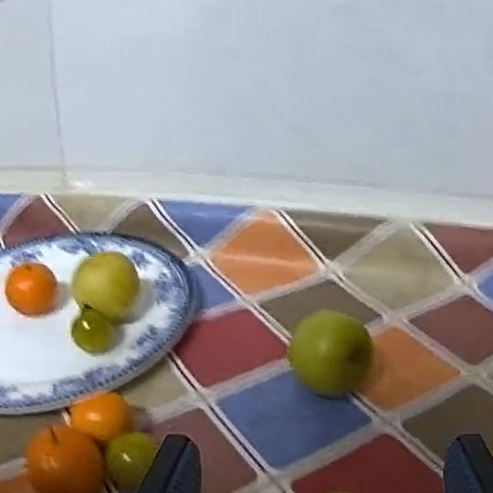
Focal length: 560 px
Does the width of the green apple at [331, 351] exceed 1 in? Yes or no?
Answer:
Yes.
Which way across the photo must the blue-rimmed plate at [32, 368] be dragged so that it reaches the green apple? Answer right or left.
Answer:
Right.
